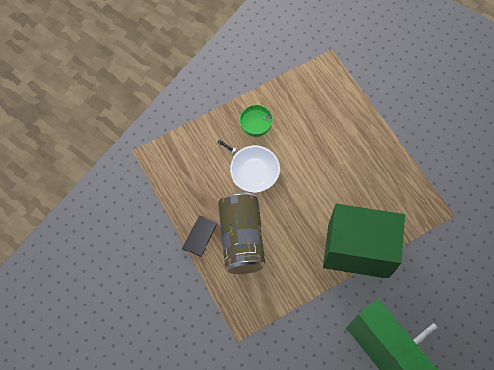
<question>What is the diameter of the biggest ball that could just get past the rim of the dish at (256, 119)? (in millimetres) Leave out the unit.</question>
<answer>57</answer>
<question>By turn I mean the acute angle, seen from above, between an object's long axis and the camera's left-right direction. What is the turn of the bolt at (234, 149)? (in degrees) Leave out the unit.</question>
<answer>37</answer>
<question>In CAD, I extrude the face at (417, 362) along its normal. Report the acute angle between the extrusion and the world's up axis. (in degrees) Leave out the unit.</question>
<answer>0</answer>
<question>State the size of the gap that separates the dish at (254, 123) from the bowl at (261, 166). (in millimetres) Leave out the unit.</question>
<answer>23</answer>
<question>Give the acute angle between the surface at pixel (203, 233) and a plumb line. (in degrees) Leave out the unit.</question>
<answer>90</answer>
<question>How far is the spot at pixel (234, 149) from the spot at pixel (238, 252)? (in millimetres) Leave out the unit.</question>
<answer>207</answer>
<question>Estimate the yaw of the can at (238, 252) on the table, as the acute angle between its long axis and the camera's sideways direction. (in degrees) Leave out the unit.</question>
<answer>84</answer>
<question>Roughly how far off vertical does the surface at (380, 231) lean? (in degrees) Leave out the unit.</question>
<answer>90</answer>
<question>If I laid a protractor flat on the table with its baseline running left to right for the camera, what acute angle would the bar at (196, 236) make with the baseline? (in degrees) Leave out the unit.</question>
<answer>65</answer>
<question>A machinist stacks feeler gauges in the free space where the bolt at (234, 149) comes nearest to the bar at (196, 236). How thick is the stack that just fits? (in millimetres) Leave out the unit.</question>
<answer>125</answer>
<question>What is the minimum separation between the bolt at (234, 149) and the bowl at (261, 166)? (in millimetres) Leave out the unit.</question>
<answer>7</answer>
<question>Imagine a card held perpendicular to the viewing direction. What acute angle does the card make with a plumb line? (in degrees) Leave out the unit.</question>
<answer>69</answer>
